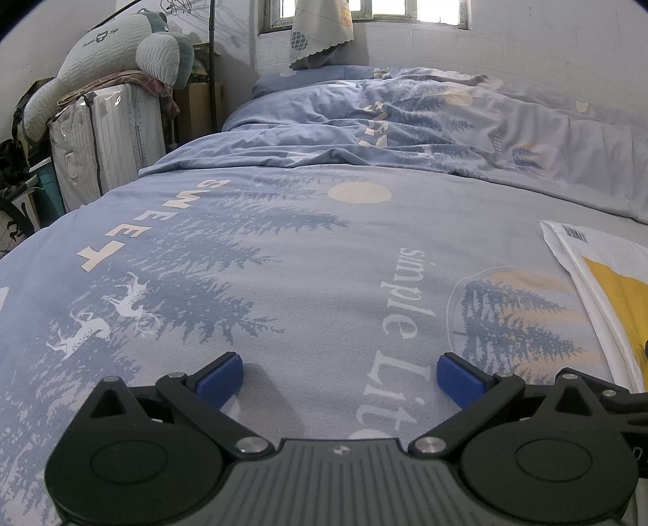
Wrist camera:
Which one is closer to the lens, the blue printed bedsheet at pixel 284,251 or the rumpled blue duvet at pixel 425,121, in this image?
the blue printed bedsheet

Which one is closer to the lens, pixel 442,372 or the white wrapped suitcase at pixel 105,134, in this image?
pixel 442,372

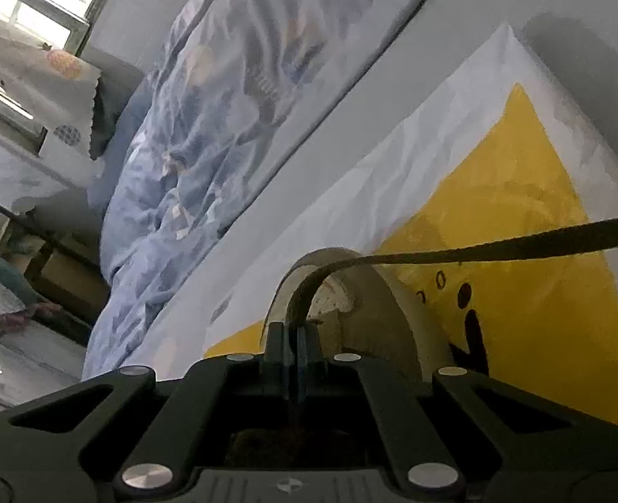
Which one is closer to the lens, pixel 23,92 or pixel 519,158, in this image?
pixel 519,158

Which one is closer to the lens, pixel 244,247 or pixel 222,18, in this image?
pixel 244,247

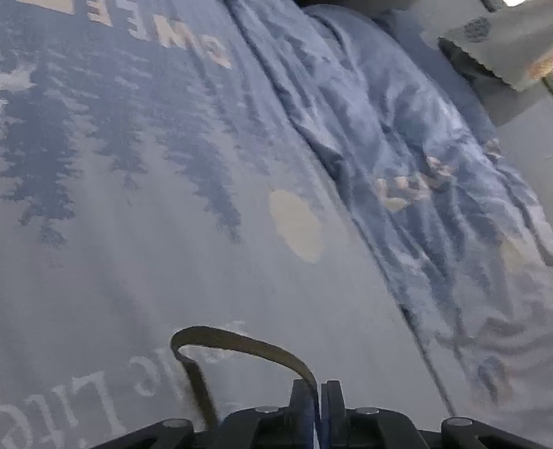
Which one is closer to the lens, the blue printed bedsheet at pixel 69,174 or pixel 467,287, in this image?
the blue printed bedsheet at pixel 69,174

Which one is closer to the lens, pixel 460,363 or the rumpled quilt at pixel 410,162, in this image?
pixel 460,363

